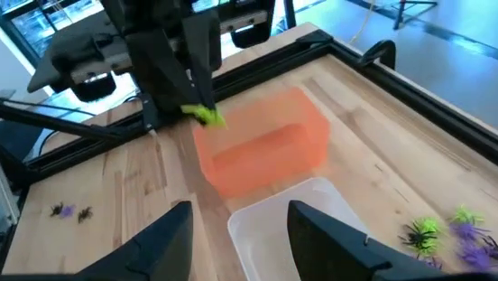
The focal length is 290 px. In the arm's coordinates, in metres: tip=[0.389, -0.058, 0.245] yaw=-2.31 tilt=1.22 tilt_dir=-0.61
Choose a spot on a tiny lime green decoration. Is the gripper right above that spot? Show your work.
Tiny lime green decoration: at (466, 217)
Where the gripper would land: below the image
Error right in the image: about 0.195 m
Error up in the image: about 0.129 m
Image right, in the arm's axes = (cos(yaw), sin(yaw)) = (cos(-2.31), sin(-2.31)) = (-0.674, -0.739)
Image up, in the arm's axes = (-sin(yaw), cos(yaw)) = (0.739, -0.674)
Move = error right * image right + error up * image up = 0.195 * (-0.674, -0.739) + 0.129 * (0.739, -0.674) = (-0.036, -0.231) m
Target = tip + move = (0.389, -0.058) + (-0.036, -0.231) = (0.353, -0.289) m
Distance to move = sqrt((-0.036)^2 + (-0.231)^2) = 0.234 m
Lined up (within 0.02 m)? 0.234 >= 0.02, so no
